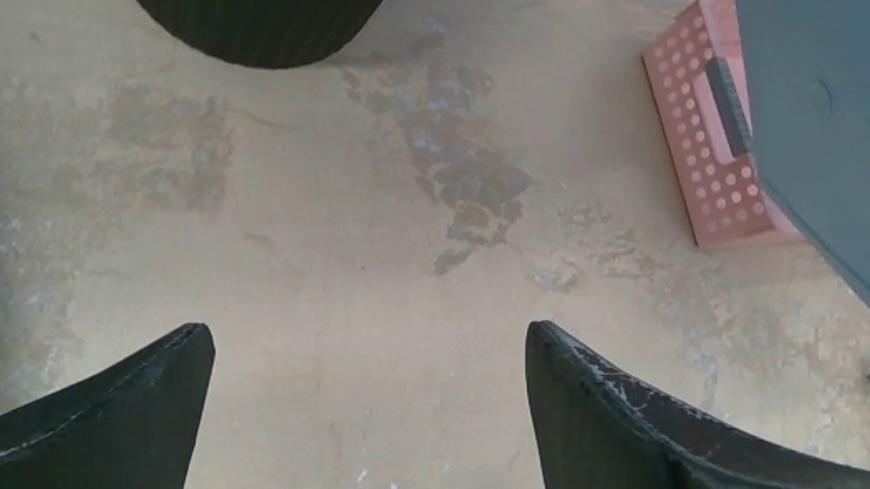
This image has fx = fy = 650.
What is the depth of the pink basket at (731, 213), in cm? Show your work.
Physical size ≈ 19.6 cm
Edges: (683, 13), (749, 242)
Apparent size = √((749 − 683)² + (242 − 13)²) = 238 px
Depth = focal length × physical size ÷ apparent size = 650 × 19.6 ÷ 238 = 53.5 cm
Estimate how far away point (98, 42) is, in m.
0.396
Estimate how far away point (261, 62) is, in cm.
42.5
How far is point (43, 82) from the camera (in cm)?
37.6
